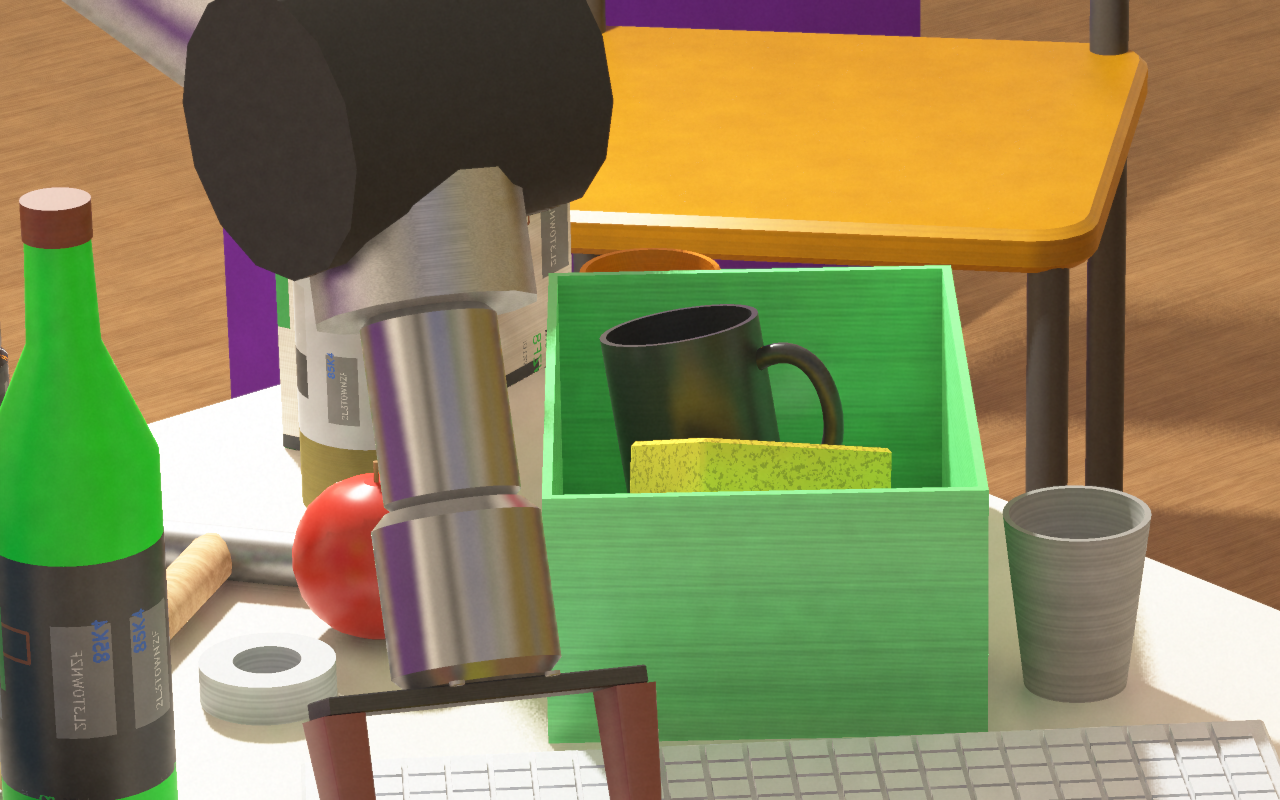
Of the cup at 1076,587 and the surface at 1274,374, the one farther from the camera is the surface at 1274,374.
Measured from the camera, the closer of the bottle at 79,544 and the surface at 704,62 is the bottle at 79,544.
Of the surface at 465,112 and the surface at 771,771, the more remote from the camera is the surface at 771,771.
